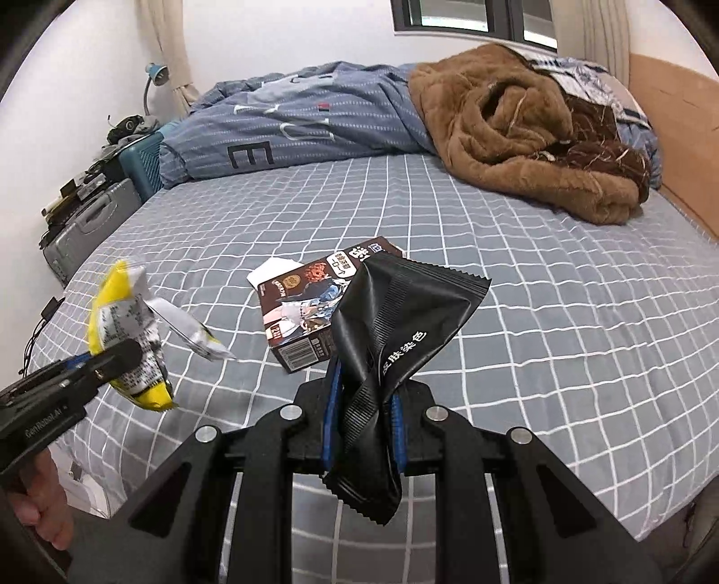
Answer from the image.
The camera's distance to the twisted black plastic wrapper at pixel 396,341 comes out to 10.6 centimetres.
The camera's distance to the grey checked bed at pixel 561,337 comes out to 24.4 centimetres.
The camera's distance to the bunched blue striped duvet at pixel 305,121 comes out to 66.3 centimetres.
The camera's distance to the brown printed cardboard box at pixel 305,306 comes out to 24.8 centimetres.
The camera's distance to the wide bed at pixel 516,314 comes out to 27.4 centimetres.
The camera's distance to the brown fleece blanket at pixel 516,134 comes out to 49.5 centimetres.
The distance between the lens and the surface at 523,477 is 4.8 centimetres.
